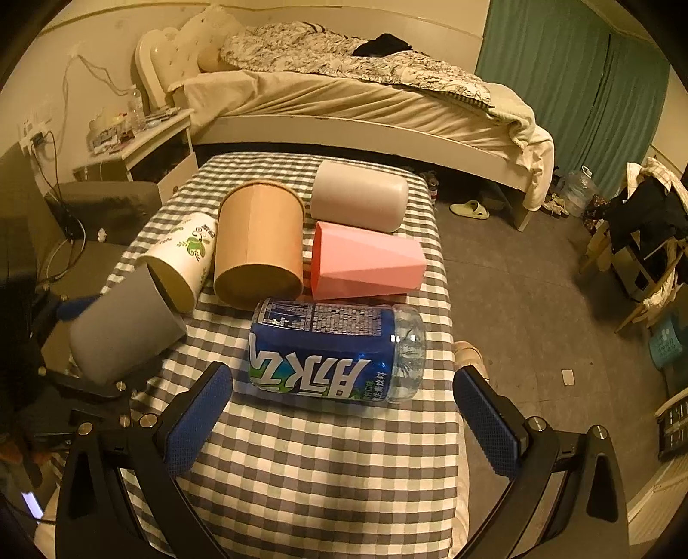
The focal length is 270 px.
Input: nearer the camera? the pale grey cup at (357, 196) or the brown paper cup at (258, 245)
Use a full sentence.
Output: Between the pale grey cup at (357, 196) and the brown paper cup at (258, 245), the one more in the foreground is the brown paper cup.
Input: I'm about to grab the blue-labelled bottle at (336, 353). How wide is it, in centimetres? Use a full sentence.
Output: A grasp on the blue-labelled bottle at (336, 353) requires a jaw opening of about 6.1 cm.
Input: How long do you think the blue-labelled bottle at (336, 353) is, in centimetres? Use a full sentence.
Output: At its longest, the blue-labelled bottle at (336, 353) measures roughly 10.5 cm.
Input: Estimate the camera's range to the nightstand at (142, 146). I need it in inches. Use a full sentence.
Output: The nightstand at (142, 146) appears at a camera distance of 25.6 in.
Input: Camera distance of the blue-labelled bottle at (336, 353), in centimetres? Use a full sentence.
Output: In this image, the depth of the blue-labelled bottle at (336, 353) is roughly 14.8 cm.
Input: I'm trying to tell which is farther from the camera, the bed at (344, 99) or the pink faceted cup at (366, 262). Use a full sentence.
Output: In terms of distance to the camera, between the bed at (344, 99) and the pink faceted cup at (366, 262) the larger belongs to the bed.
